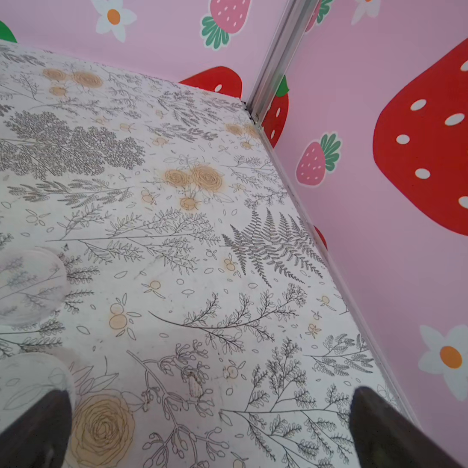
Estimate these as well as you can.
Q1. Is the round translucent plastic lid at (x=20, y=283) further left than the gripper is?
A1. yep

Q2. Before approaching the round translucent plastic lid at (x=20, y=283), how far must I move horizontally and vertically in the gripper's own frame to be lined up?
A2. Go 13.9cm left and 3.1cm down.

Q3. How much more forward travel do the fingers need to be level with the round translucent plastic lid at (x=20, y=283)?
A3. Estimated 11.3cm.

